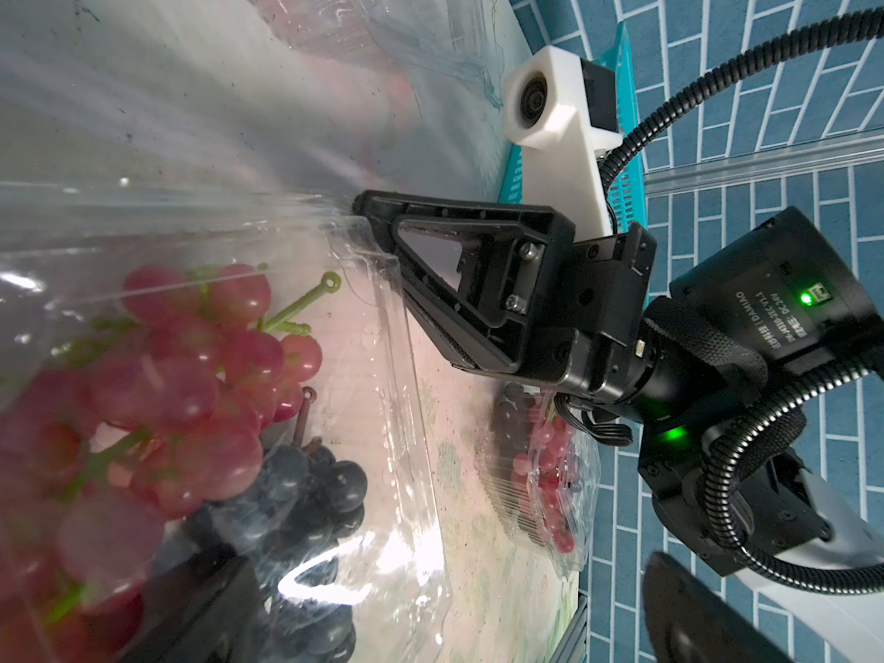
Query: What is the projected distance from the fingertips to the red-grape container at (542, 459) along the approach direction?
A. 25.6 cm B. 12.7 cm C. 36.4 cm D. 18.0 cm
Result: D
Query: How far do I need to slide sideways to line up with the red-grape container at (542, 459)?
A. left: 7.4 cm B. right: 7.4 cm
Result: B
